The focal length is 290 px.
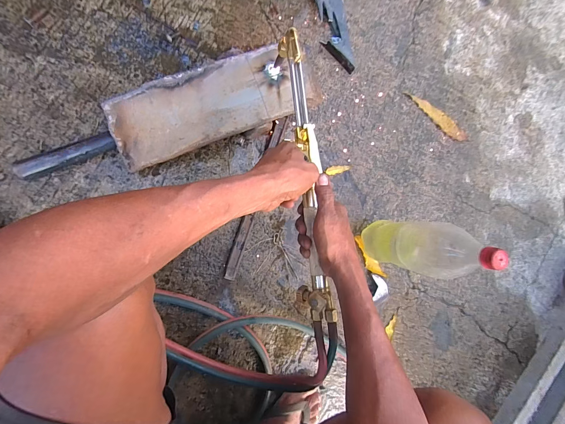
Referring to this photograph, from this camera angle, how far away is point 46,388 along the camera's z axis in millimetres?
221

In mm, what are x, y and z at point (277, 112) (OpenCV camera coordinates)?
(-9, -188, 538)

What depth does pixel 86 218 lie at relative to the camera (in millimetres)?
197

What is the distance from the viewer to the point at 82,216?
7.74 inches

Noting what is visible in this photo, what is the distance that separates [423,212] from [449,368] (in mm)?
389

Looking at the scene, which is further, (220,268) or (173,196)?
(220,268)

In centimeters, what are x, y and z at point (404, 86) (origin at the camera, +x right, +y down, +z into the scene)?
(28.8, -29.7, 67.4)

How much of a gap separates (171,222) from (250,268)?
0.37 meters

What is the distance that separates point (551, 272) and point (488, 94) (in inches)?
19.69

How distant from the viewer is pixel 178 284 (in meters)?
0.56

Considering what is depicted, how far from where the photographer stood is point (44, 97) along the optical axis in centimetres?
50.0

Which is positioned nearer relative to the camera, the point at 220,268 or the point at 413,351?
the point at 220,268

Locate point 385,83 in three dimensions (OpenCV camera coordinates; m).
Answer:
(0.238, -0.298, 0.663)

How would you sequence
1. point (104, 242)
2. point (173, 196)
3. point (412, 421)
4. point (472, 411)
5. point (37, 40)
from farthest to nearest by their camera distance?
point (37, 40), point (472, 411), point (412, 421), point (173, 196), point (104, 242)

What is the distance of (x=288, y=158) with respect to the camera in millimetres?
344

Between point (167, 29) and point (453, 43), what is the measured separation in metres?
0.66

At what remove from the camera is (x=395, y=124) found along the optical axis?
26.35 inches

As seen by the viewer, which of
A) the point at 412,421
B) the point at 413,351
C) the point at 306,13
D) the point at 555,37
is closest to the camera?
the point at 412,421

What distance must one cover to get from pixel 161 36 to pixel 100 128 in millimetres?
212

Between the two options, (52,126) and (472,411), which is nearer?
(472,411)

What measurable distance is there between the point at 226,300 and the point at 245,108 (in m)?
0.38

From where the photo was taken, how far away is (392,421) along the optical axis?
287 millimetres

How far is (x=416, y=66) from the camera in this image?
678 millimetres
